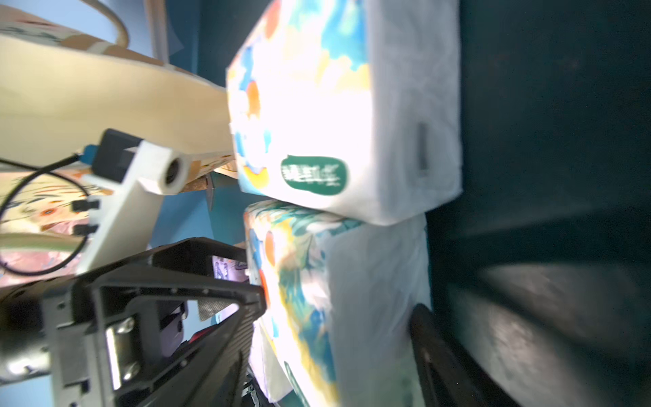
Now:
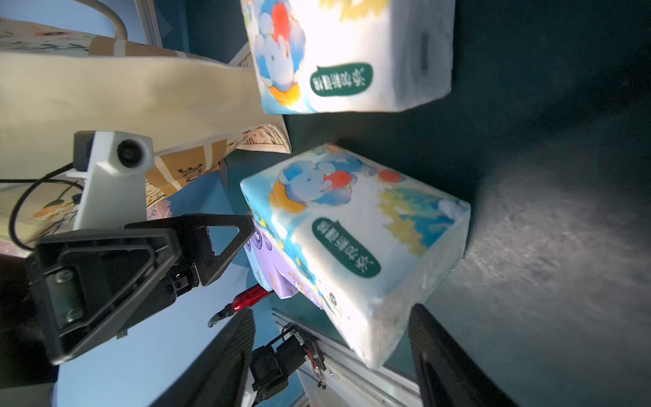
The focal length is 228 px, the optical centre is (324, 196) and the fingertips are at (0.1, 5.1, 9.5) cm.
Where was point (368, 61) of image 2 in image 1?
[343, 158]
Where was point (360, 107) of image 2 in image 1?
[336, 210]
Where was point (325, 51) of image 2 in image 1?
[296, 139]
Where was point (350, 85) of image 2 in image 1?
[321, 183]
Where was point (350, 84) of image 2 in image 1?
[321, 181]
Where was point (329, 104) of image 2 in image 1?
[300, 198]
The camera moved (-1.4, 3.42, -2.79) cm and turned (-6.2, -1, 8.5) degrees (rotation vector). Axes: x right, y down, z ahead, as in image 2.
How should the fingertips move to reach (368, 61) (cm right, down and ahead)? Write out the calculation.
Same point in image 1: (343, 158)
Lens distortion: small, but non-square pixels can throw off triangulation
Depth ~ 10.0 cm
Right of the camera ~ 1.9 cm
Down from the camera ~ -5.5 cm
Offset = (right, down, depth) - fingertips = (1.9, -5.5, 10.0) - (0.1, 5.1, 9.5) = (1.8, -10.6, 0.5) cm
Would closing now pinch that exact spot? no
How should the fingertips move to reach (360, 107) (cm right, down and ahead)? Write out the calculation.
Same point in image 1: (336, 210)
Lens distortion: small, but non-square pixels can throw off triangulation
Depth ~ 11.3 cm
Right of the camera ~ 1.8 cm
Down from the camera ~ -4.1 cm
Offset = (right, down, depth) - fingertips = (1.8, -4.1, 11.3) - (0.1, 5.1, 9.5) = (1.7, -9.2, 1.8) cm
Would closing now pinch that exact spot? no
